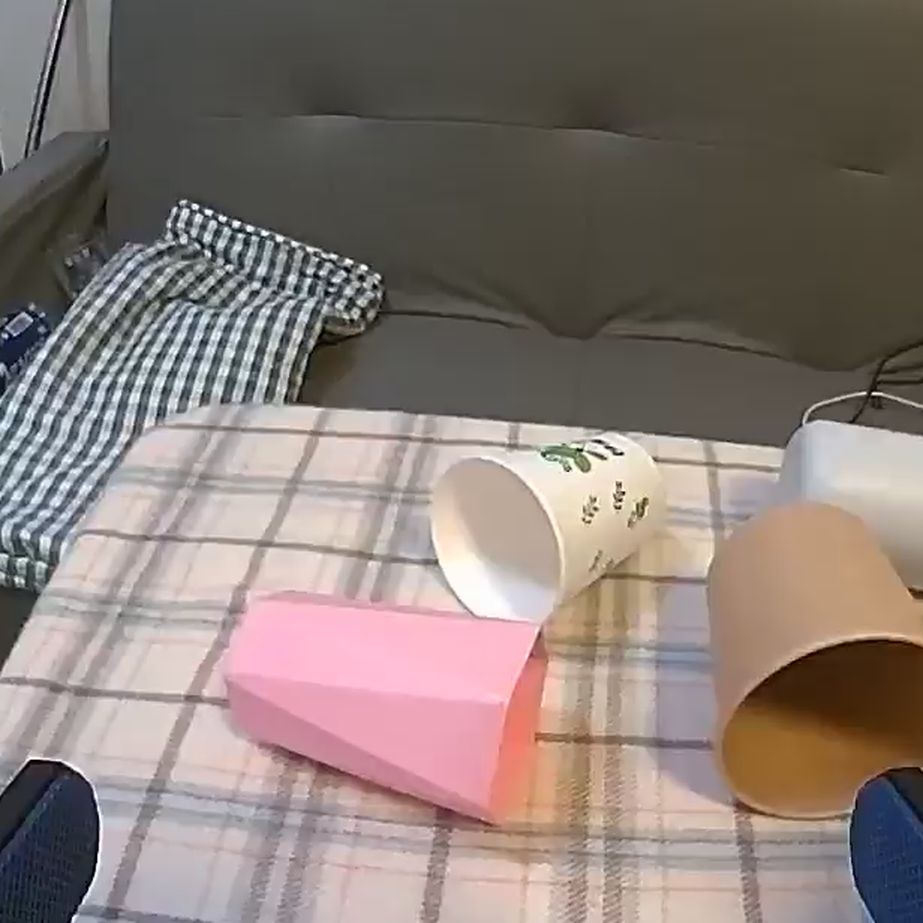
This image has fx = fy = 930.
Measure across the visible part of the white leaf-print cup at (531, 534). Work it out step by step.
Physical span: about 9.8 cm
Endpoints: (435, 552), (662, 510)
Span in pixels = sqrt((662 - 435)^2 + (552 - 510)^2) = 231 px
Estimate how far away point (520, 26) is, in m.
0.874
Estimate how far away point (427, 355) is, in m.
0.943
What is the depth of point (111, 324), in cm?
83.1
